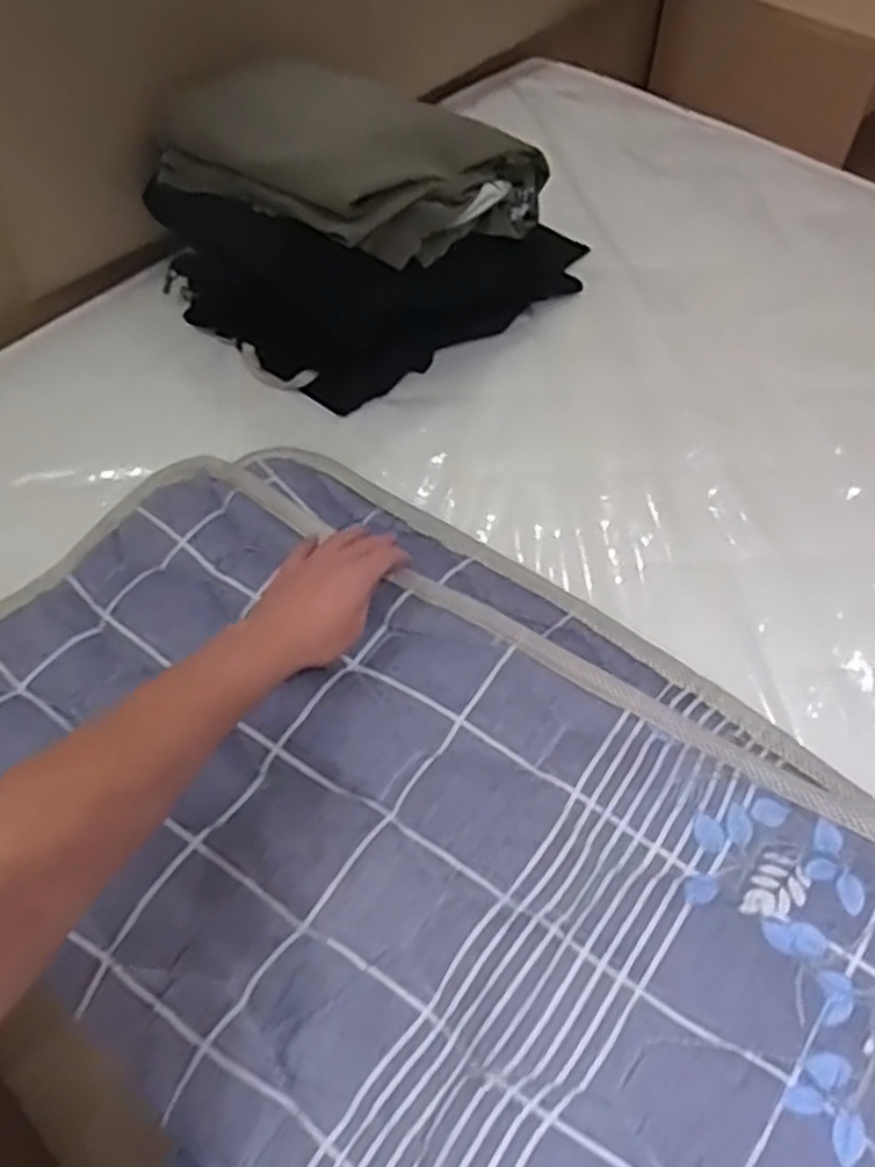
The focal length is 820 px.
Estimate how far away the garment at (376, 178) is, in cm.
77.3
